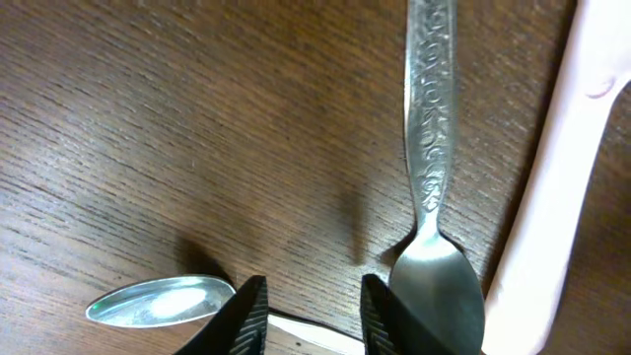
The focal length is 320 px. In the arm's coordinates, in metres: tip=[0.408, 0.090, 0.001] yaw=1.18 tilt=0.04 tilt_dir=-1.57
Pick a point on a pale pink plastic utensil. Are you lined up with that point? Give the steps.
Pale pink plastic utensil: at (557, 177)
Spot straight below the gripper: (315, 270)
Offset right in the picture ≈ 0.064 m
Offset up in the picture ≈ 0.036 m
Picture right, in the arm's axes = (cos(yaw), sin(yaw)) = (cos(1.18), sin(1.18)) = (0.381, 0.925)
Picture up, in the arm's axes = (-sin(yaw), cos(yaw)) = (-0.925, 0.381)
Move = offset right · picture right + offset up · picture up = 0.064 · (0.381, 0.925) + 0.036 · (-0.925, 0.381) = (-0.009, 0.073) m
New position = tip + move = (0.408, 0.090) + (-0.009, 0.073) = (0.399, 0.163) m
Distance to move = √((-0.009)² + 0.073²) = 0.074 m
Lined up (within 0.02 m)? 0.074 ≥ 0.02, so no
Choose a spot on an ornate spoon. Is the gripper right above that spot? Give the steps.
Ornate spoon: at (431, 148)
Spot straight below the gripper: (315, 270)
Offset right in the picture ≈ 0.030 m
Offset up in the picture ≈ 0.044 m
Picture right, in the arm's axes = (cos(yaw), sin(yaw)) = (cos(1.18), sin(1.18)) = (0.381, 0.925)
Picture up, in the arm's axes = (-sin(yaw), cos(yaw)) = (-0.925, 0.381)
Move = offset right · picture right + offset up · picture up = 0.030 · (0.381, 0.925) + 0.044 · (-0.925, 0.381) = (-0.029, 0.045) m
New position = tip + move = (0.408, 0.090) + (-0.029, 0.045) = (0.379, 0.135) m
Distance to move = √((-0.029)² + 0.045²) = 0.054 m
Lined up (within 0.02 m)? 0.054 ≥ 0.02, so no
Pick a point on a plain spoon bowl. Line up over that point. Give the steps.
Plain spoon bowl: at (163, 298)
Spot straight below the gripper: (315, 270)
Offset right in the picture ≈ -0.044 m
Offset up in the picture ≈ -0.001 m
Picture right, in the arm's axes = (cos(yaw), sin(yaw)) = (cos(1.18), sin(1.18)) = (0.381, 0.925)
Picture up, in the arm's axes = (-sin(yaw), cos(yaw)) = (-0.925, 0.381)
Move = offset right · picture right + offset up · picture up = -0.044 · (0.381, 0.925) + (-0.001) · (-0.925, 0.381) = (-0.016, -0.041) m
New position = tip + move = (0.408, 0.090) + (-0.016, -0.041) = (0.392, 0.049) m
Distance to move = √((-0.016)² + (-0.041)²) = 0.044 m
Lined up to begin with (within 0.02 m)? 0.044 ≥ 0.02, so no
